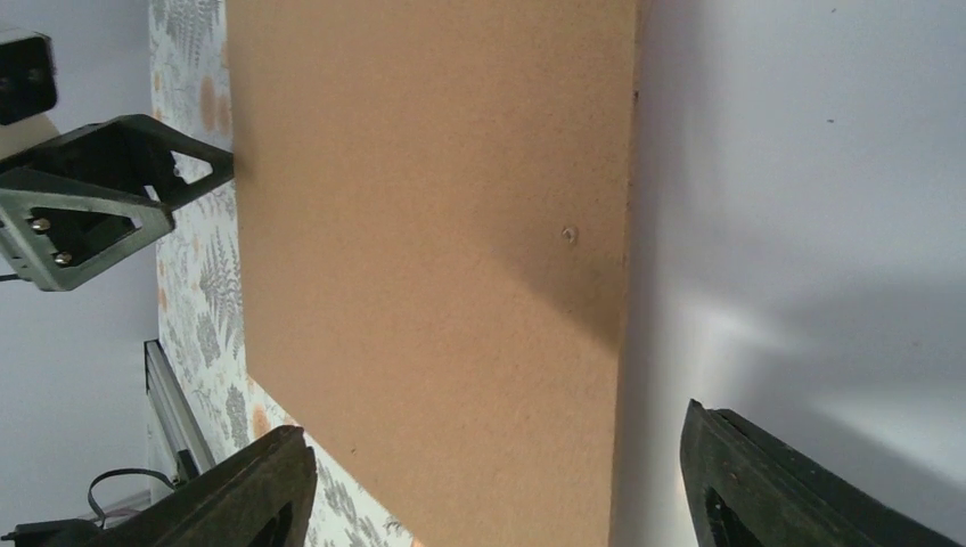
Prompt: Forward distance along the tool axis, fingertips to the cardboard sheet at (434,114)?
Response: 107 mm

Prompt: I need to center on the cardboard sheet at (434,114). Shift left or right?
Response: Left

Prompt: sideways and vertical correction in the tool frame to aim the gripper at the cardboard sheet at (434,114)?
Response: 23 mm left, then 50 mm up

